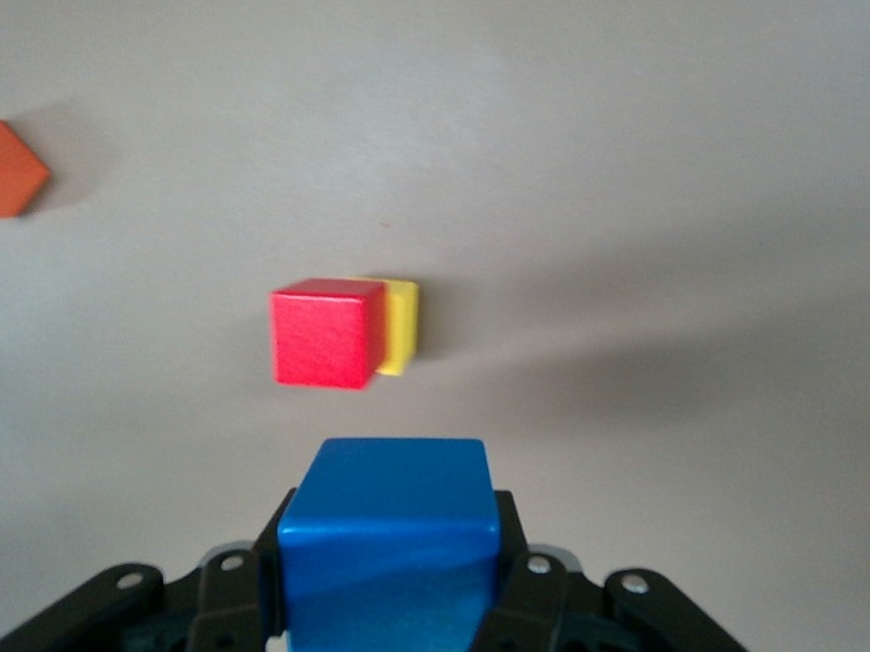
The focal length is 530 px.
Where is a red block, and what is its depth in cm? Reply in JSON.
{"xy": [328, 319], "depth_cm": 25.6}
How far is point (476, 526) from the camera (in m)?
0.122
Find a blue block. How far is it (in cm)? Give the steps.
Position in the image: (390, 537)
Edge pixels: (280, 545), (499, 545)
Apparent span = 499 - 280 = 219 px
Physical span ≈ 5.1 cm
Depth = focal length · physical span / apparent span = 530 · 5.1 / 219 = 12.3 cm
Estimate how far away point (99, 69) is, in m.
0.346
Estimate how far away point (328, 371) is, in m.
0.264
